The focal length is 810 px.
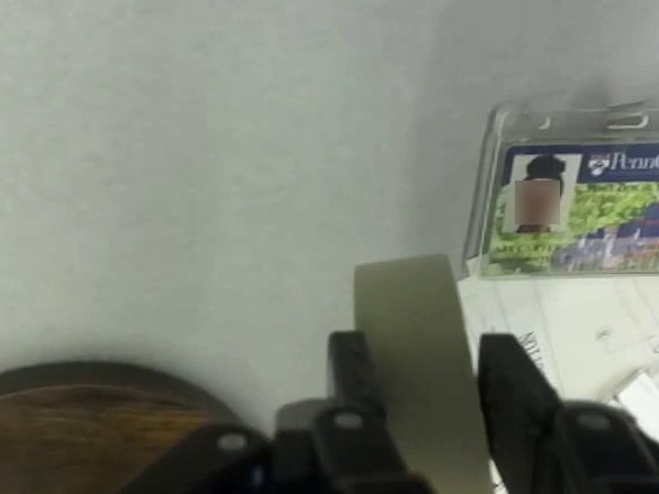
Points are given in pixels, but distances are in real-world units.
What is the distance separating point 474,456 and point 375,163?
151 millimetres

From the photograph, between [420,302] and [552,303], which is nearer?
[420,302]

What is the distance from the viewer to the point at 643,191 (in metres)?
0.320

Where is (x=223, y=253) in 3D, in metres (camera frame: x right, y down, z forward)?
(-0.039, 0.002, 0.292)

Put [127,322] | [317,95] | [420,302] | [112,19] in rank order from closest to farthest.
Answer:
[420,302] → [112,19] → [317,95] → [127,322]

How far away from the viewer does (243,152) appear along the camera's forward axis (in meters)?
0.276

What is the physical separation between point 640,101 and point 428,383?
190 millimetres

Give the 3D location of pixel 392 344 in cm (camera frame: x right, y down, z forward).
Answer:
(1.3, 2.1, 17.2)

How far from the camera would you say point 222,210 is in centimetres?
28.4

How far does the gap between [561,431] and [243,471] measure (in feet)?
0.168

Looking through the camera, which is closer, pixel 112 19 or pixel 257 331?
pixel 112 19

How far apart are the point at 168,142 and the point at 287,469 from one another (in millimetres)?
168

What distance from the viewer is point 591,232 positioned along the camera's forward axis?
1.069 feet

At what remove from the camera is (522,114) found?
0.299m

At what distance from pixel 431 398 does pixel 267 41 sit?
5.61 inches

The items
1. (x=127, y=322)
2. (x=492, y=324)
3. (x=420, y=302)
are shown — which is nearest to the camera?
(x=420, y=302)

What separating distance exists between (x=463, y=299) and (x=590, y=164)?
0.071 metres

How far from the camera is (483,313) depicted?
339 mm

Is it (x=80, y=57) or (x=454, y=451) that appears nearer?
(x=454, y=451)

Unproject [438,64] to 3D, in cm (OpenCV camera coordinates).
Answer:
(3.7, -6.2, 28.1)

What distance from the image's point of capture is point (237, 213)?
286 mm

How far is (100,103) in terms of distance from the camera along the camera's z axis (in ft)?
0.838

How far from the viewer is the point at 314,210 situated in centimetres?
29.4
